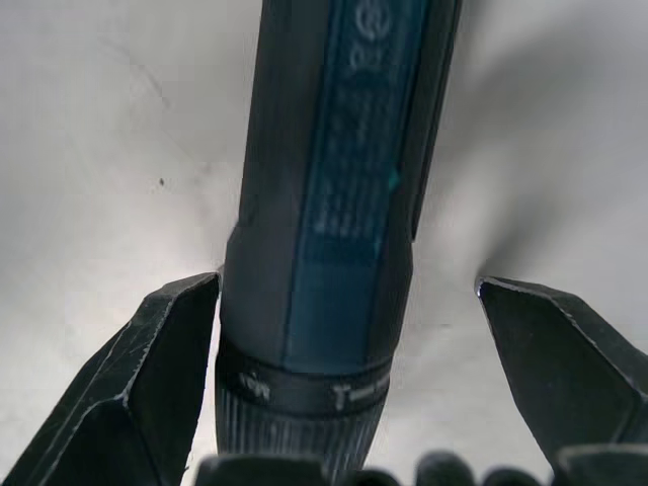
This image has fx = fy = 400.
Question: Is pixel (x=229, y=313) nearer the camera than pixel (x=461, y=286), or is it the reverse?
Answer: Pixel (x=229, y=313)

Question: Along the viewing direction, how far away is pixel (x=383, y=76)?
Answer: ~62 mm

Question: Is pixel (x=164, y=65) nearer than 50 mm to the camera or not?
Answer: No

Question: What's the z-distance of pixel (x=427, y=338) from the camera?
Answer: ~103 mm

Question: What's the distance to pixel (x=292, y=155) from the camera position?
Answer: ~64 mm

